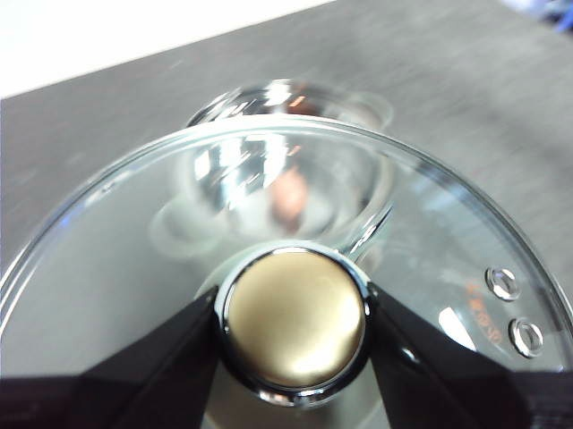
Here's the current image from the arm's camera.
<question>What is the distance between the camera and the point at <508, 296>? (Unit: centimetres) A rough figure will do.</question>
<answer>Around 17cm.</answer>
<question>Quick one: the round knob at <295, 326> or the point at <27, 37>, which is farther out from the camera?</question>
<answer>The point at <27, 37> lies farther out.</answer>
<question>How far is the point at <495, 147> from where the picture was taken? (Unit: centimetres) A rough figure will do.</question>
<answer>Approximately 63cm.</answer>
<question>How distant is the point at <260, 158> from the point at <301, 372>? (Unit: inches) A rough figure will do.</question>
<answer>roughly 5in</answer>
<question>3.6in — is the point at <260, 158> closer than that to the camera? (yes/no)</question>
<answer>No</answer>
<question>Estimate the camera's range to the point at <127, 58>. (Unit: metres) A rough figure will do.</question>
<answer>The point at <127, 58> sits about 0.76m away.</answer>
